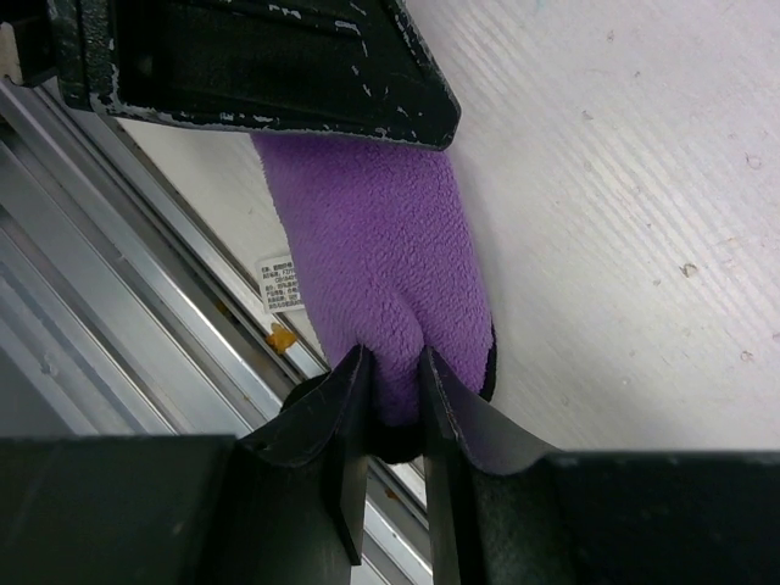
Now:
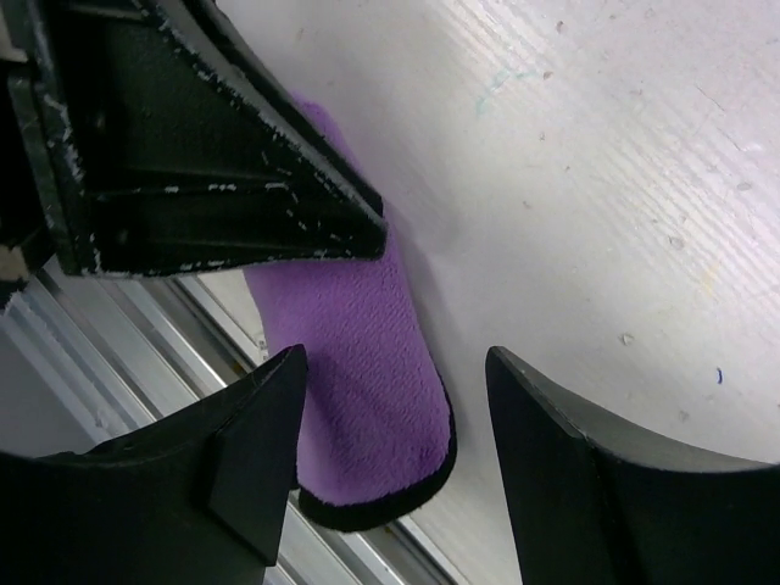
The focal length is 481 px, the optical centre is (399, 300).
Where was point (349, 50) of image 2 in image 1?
out of view
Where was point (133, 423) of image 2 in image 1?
[92, 371]
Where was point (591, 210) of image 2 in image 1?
[661, 122]
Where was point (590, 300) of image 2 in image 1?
[652, 225]
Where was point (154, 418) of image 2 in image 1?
[118, 366]
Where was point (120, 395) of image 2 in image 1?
[74, 335]
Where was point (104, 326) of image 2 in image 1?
[57, 251]
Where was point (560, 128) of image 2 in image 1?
[632, 26]
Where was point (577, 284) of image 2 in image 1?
[638, 207]
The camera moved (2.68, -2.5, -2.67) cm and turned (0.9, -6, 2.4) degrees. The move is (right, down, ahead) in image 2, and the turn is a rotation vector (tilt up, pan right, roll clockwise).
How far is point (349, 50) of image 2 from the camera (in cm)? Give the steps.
Match in image 1: out of view, so can't triangulate
Depth ≈ 18.4 cm
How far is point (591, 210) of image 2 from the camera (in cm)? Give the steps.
Match in image 1: (661, 122)
Lens distortion: small
Corrected for the turn = (661, 122) rotated by (-0.9, 6, -2.4) degrees = (720, 107)
Disparity in x = 720 − 591 = 129 px
Pixels from centre = 720 − 399 = 321 px
Depth = (focal length × move right − pixels from centre × move ahead) ÷ disparity = (481 × 2.68 − 321 × (-2.67)) ÷ 129 = (1289.08 − (-857.07)) ÷ 129 = 2146.15 ÷ 129 = 16.6 cm
